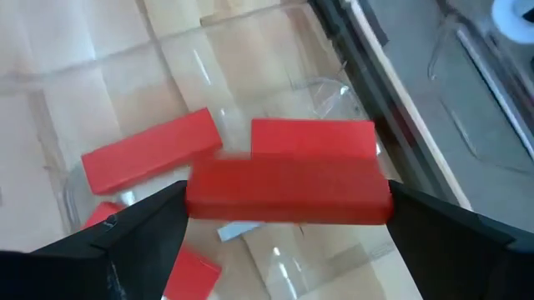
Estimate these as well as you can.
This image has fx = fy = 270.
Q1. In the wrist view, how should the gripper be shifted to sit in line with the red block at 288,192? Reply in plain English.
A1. Approximately 0.3 cm left and 0.9 cm up.

